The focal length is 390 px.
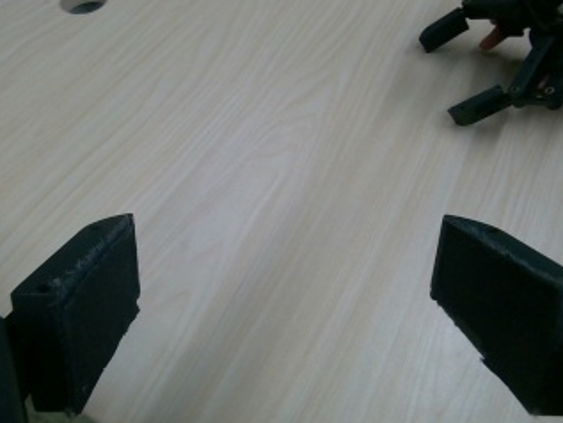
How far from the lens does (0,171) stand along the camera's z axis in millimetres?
285

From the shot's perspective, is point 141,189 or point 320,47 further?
point 320,47

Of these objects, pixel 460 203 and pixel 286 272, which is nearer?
pixel 286 272

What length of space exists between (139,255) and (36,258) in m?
0.072

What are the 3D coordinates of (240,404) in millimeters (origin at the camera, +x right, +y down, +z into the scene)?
(-24, 113, 224)

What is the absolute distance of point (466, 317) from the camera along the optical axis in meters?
0.088

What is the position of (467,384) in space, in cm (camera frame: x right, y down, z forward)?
(11.3, 10.5, 24.2)

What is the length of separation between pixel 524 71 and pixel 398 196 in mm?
133

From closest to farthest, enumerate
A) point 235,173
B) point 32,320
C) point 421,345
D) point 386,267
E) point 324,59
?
point 32,320 → point 421,345 → point 386,267 → point 235,173 → point 324,59

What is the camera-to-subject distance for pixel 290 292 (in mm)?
258

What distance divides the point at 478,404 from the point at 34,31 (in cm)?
48.6

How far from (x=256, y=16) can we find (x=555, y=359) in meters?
0.405

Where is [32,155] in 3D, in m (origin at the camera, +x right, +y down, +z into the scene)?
(-0.200, -0.045, 0.294)

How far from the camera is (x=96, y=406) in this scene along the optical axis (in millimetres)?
215

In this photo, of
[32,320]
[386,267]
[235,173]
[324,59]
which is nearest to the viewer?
[32,320]

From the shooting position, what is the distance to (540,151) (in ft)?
1.101

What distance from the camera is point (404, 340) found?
25.0cm

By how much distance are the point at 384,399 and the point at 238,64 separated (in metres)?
0.298

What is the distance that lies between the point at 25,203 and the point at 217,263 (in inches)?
6.04

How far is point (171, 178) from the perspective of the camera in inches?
11.54

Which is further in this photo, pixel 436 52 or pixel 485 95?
pixel 436 52

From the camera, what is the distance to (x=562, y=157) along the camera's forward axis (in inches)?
13.17

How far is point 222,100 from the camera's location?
0.337 meters
